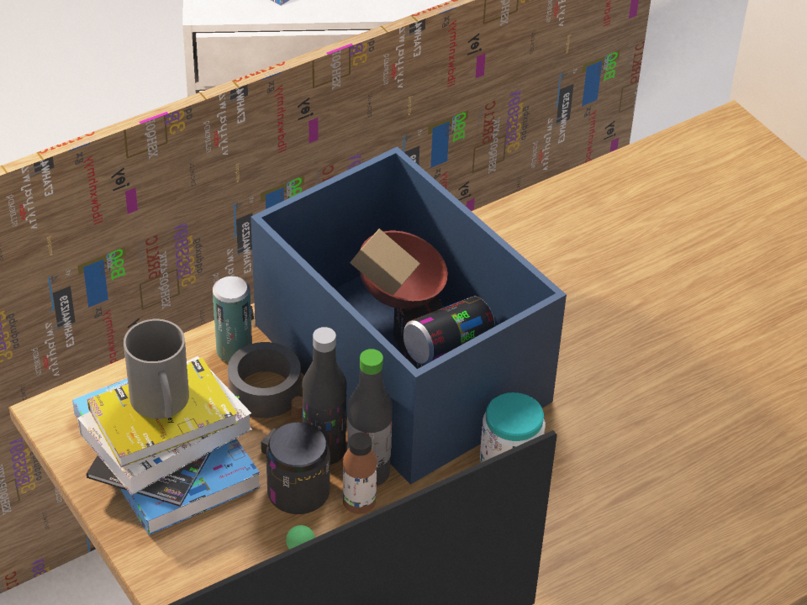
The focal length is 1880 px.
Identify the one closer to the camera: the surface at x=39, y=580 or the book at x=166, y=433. the book at x=166, y=433
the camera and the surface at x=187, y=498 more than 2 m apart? yes
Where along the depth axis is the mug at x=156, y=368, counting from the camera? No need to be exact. 2.5 m
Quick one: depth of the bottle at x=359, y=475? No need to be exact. 2.5 m
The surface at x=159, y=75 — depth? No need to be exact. 4.4 m
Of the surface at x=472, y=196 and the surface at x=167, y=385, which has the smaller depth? the surface at x=167, y=385
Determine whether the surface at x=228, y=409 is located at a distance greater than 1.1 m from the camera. yes
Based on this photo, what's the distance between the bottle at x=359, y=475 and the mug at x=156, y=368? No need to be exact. 0.3 m
